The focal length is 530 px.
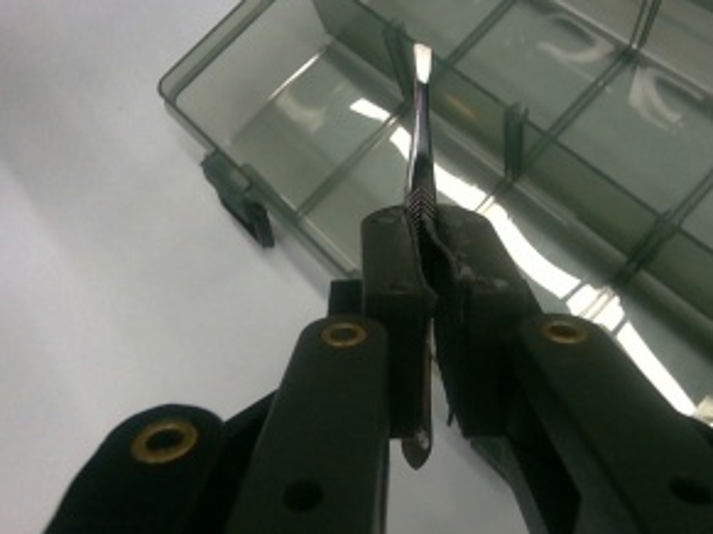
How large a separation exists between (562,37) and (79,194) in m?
0.20

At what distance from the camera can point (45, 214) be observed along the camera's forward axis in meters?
0.23

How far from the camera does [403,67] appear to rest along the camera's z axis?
179 millimetres

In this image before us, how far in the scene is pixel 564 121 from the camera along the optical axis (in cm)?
18.0

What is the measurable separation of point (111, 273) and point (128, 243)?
13 mm

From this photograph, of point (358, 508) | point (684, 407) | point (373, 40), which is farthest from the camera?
point (373, 40)

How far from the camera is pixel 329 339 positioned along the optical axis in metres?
0.07

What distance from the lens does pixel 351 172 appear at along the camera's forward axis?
19.6cm

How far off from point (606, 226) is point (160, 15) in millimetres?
210

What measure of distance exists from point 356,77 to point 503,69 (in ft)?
0.18

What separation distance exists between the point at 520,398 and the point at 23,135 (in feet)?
0.82

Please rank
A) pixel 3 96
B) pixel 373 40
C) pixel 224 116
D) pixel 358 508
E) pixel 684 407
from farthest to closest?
pixel 3 96 > pixel 224 116 > pixel 373 40 > pixel 684 407 > pixel 358 508

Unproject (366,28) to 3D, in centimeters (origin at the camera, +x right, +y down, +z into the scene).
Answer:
(0.3, -8.2, 18.3)

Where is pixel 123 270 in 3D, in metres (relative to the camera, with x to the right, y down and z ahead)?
(-0.090, 0.001, 0.211)

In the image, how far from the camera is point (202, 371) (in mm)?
191

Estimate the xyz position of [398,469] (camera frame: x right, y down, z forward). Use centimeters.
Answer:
(1.3, 6.3, 16.6)

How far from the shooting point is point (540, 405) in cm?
6.7

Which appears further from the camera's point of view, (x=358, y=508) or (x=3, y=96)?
(x=3, y=96)

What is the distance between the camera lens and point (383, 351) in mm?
72

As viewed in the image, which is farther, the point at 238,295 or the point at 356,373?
the point at 238,295

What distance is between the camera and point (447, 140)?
0.620ft

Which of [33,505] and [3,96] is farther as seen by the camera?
[3,96]

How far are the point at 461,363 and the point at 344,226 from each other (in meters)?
0.12
